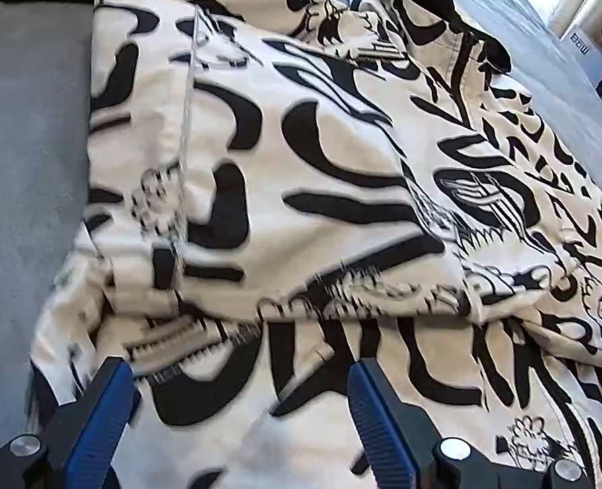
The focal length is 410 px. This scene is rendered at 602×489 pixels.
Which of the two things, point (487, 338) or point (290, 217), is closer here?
point (290, 217)

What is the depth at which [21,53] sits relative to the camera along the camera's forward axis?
220mm

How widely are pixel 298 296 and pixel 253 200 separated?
0.047 meters

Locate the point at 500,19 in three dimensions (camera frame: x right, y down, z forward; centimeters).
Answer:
(39.7, -42.4, 64.1)

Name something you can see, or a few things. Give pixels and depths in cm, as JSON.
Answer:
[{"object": "large white jacket", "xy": [339, 181], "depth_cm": 20.6}]

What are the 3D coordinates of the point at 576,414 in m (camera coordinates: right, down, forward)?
(0.193, 0.109, 0.220)

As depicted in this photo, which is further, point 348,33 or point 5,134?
point 348,33

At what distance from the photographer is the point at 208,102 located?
0.196 m

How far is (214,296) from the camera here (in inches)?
6.63

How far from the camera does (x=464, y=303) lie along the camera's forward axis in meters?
0.215

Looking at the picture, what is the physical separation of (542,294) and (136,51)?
30.8cm

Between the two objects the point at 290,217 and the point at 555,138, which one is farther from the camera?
the point at 555,138

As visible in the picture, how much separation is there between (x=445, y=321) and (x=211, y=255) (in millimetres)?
140

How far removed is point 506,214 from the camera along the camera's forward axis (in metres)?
0.290

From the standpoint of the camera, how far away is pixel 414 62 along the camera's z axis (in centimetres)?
36.3

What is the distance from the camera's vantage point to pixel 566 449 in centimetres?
19.9

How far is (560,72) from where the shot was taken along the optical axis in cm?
65.4

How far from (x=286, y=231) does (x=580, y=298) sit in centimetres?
28.7
